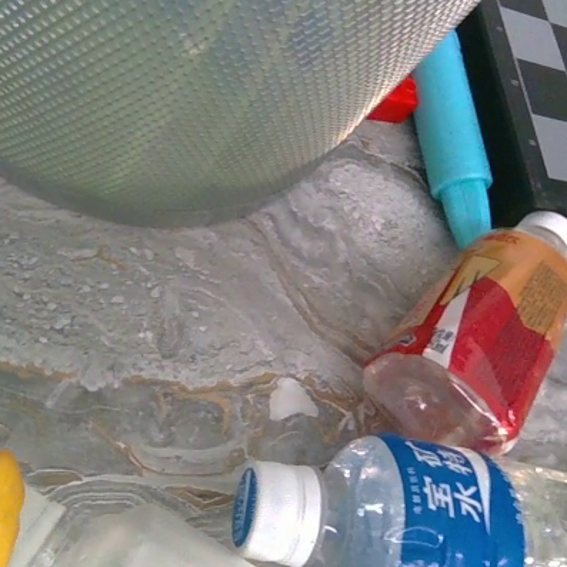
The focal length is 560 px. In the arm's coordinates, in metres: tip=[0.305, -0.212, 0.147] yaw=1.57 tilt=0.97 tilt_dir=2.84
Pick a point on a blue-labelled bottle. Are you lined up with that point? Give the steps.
Blue-labelled bottle: pixel (427, 519)
Spot straight below the gripper: (155, 512)
Gap right in the image ~ 0.072 m
Gap up in the image ~ -0.003 m
Image right, in the arm's axes = (cos(yaw), sin(yaw)) = (cos(1.57), sin(1.57)) = (0.001, 1.000)
Image up, in the arm's axes = (-sin(yaw), cos(yaw)) = (-1.000, 0.001)
Move = gap right * image right + gap up * image up = 0.072 * (0.001, 1.000) + (-0.003) * (-1.000, 0.001) = (0.003, 0.072) m
Target = tip + move = (0.305, -0.212) + (0.003, 0.072) = (0.308, -0.140) m
Distance to move = sqrt(0.003**2 + 0.072**2) = 0.072 m
Lined up (within 0.02 m)? 0.072 >= 0.02, so no
